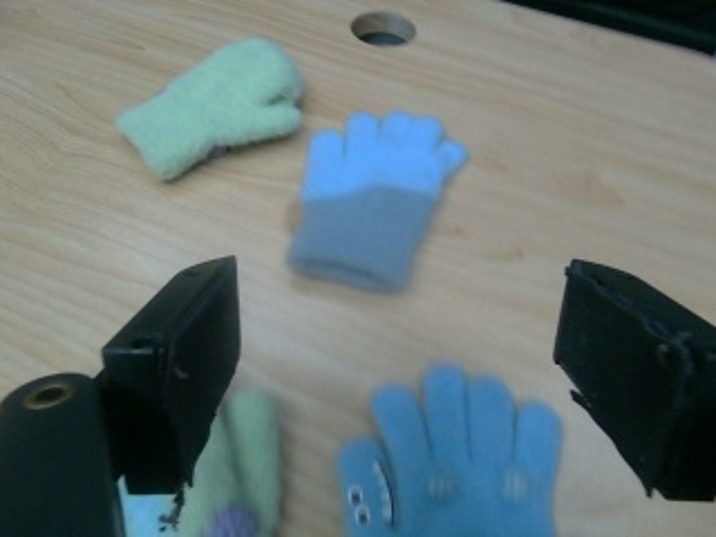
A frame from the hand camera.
Estimate the physical length of the mitten at pixel x=224, y=106 from the picture. Tell me briefly. Answer: Looks like 102 millimeters.
Compare the depth of the blue glove at pixel x=455, y=479 and the mitten at pixel x=224, y=106; which is closer to the camera? Answer in a sentence. Answer: It's the blue glove.
Teleop here, how wide is the grey cuff at pixel x=359, y=236 so I can set the jaws? Tell me briefly. Answer: Maybe 56 millimeters.
